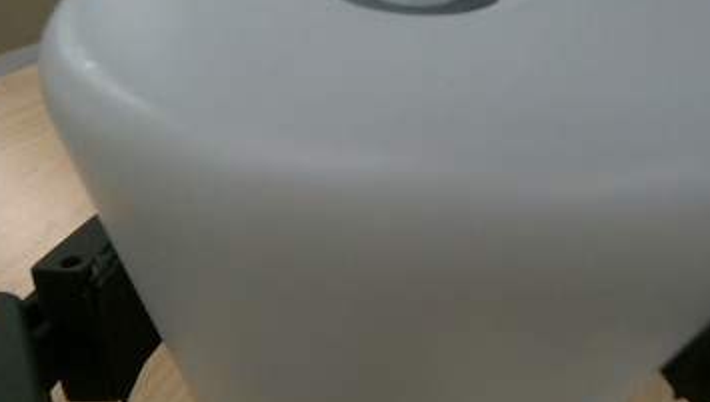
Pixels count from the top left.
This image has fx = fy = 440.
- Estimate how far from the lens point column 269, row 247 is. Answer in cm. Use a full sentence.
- Point column 269, row 247 lies at roughly 4.8 cm from the camera.
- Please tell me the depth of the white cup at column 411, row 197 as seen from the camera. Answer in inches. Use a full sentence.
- The camera is separated from the white cup at column 411, row 197 by 1.7 in.
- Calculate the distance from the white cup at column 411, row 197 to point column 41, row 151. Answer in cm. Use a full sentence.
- Taking depth into account, the white cup at column 411, row 197 and point column 41, row 151 are 34.3 cm apart.
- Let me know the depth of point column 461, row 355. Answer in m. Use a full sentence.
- In this image, the depth of point column 461, row 355 is roughly 0.055 m.
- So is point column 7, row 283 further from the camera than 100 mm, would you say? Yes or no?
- Yes.
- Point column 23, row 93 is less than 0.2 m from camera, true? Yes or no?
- No.
